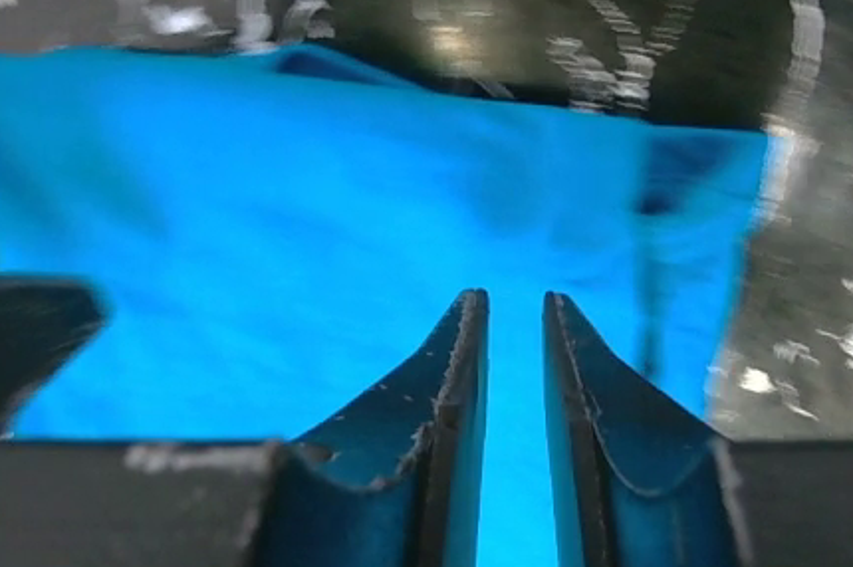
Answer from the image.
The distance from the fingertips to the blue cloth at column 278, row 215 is ninety millimetres.
